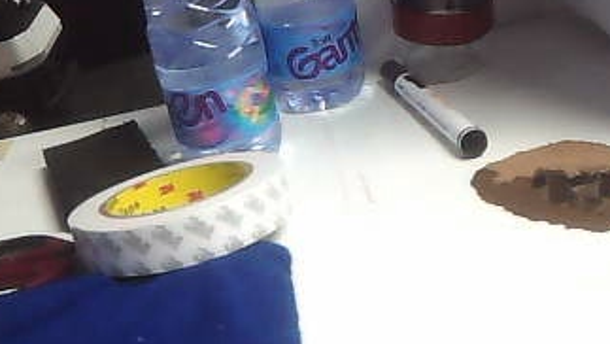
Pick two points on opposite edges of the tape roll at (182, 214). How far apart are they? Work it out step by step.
Actual size ≈ 10.9 cm
Opposite edges: (75, 248), (285, 184)
Size in the image = √((285 - 75)² + (248 - 184)²) = 220 px
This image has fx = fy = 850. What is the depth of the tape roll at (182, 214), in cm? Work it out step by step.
Depth = focal length · actual size / size in the image = 850 · 10.9 / 220 = 42.1 cm
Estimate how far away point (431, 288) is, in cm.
37.1
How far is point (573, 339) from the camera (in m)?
0.324
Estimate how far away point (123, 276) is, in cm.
41.0
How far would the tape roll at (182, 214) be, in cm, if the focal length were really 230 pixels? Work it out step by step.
Depth = focal length · actual size / size in the image = 230 · 10.9 / 220 = 11.4 cm
